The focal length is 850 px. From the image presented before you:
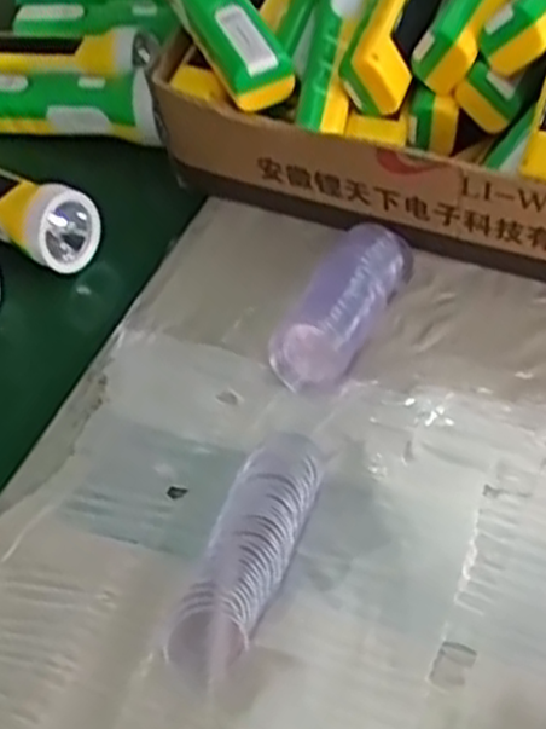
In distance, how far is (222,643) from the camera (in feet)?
1.381

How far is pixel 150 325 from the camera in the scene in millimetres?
591

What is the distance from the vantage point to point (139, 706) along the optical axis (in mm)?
407

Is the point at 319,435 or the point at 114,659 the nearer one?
the point at 114,659

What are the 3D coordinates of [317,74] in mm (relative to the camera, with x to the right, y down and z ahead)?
(32, -178, 605)

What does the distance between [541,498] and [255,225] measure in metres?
0.296

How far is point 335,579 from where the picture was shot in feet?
1.473

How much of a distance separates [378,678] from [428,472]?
13.4cm

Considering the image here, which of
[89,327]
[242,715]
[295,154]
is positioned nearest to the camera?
[242,715]

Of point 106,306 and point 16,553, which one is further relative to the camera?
point 106,306

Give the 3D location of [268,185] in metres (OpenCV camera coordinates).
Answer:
(0.000, -0.116, 0.637)

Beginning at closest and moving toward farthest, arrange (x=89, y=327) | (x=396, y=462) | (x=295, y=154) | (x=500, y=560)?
(x=500, y=560)
(x=396, y=462)
(x=295, y=154)
(x=89, y=327)

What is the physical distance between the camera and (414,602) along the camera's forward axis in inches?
17.07

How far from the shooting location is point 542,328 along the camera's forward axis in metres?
0.568

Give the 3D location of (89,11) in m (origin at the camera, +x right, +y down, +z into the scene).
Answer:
(-0.144, -0.277, 0.815)

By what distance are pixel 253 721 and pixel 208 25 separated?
0.436m

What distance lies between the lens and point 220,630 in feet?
1.396

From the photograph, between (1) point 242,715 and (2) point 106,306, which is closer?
(1) point 242,715

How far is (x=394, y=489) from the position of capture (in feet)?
1.588

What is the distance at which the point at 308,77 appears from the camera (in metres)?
0.616

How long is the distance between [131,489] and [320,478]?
0.364ft

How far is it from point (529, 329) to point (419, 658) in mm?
253

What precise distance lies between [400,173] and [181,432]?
0.213 metres
